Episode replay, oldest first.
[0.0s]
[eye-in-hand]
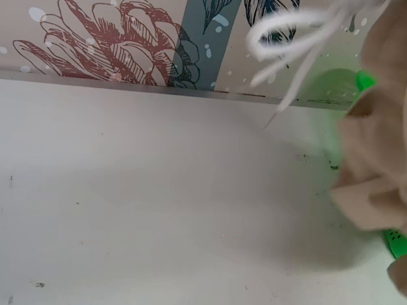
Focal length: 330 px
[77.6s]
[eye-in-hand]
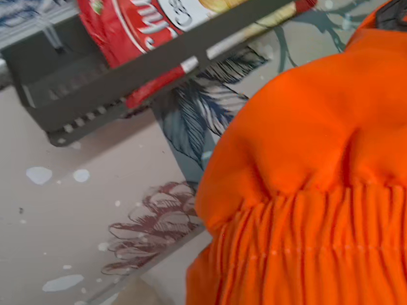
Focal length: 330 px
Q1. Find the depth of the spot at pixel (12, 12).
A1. Approximately 0.451 m

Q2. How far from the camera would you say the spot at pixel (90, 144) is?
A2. Approximately 0.554 m

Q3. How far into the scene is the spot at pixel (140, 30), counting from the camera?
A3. Approximately 0.393 m

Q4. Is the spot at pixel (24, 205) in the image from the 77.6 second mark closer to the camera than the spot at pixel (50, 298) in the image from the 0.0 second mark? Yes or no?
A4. No

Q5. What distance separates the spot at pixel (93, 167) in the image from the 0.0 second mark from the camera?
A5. Approximately 0.402 m

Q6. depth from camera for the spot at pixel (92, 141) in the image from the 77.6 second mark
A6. Approximately 0.554 m

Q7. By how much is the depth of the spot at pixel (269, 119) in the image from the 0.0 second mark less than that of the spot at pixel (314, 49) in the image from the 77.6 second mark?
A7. 0.104 m

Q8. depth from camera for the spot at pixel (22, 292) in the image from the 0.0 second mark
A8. Approximately 0.301 m

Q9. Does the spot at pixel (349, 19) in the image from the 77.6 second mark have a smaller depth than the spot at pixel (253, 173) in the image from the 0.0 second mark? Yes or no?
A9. No

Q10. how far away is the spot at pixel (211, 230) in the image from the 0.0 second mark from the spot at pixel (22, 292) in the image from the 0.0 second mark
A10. Approximately 0.198 m

